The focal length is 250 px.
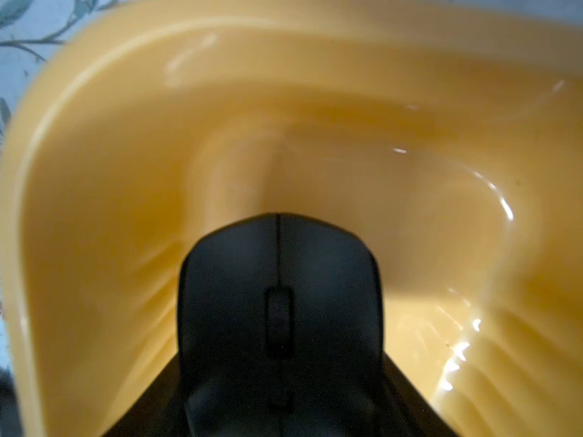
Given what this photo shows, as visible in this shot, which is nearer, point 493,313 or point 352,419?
point 352,419

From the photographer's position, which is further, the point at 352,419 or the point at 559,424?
the point at 559,424

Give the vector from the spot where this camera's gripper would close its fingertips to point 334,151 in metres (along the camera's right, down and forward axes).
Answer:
(0.019, -0.073, -0.001)

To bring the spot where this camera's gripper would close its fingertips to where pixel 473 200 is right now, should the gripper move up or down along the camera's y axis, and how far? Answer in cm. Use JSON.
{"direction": "up", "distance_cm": 5.5}

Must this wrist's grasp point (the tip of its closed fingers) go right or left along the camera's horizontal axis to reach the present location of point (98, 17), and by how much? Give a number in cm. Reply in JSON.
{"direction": "left", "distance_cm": 7.2}

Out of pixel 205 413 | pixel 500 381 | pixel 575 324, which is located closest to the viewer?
pixel 205 413

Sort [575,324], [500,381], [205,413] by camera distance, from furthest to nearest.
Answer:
[500,381] > [575,324] > [205,413]

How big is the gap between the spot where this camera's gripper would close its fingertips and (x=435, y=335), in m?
0.076

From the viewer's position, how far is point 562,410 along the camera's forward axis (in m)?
0.089

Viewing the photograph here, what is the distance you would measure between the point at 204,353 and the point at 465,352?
12.3 centimetres

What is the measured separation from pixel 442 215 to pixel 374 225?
26mm

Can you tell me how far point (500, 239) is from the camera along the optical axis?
101 millimetres

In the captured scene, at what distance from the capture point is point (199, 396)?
64 mm

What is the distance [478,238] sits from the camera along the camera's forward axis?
10.2 centimetres

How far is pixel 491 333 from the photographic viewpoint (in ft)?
0.370

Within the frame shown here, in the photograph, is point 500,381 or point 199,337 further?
point 500,381

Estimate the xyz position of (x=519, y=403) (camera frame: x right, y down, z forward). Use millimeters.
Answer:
(90, 68, 101)

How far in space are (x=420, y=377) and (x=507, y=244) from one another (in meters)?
0.075

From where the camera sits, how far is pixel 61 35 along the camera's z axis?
0.095 meters

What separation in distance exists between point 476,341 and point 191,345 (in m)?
0.127

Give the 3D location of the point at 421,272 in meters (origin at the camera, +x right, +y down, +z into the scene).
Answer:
(0.057, 0.022, 0.111)

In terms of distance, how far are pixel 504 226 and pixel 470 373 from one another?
0.234 ft

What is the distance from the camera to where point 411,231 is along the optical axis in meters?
0.104

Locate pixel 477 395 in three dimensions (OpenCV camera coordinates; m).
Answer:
(0.087, 0.077, 0.119)

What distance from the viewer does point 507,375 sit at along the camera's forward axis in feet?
0.350

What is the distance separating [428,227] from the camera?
0.337ft

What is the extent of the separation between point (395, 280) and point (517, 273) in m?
0.046
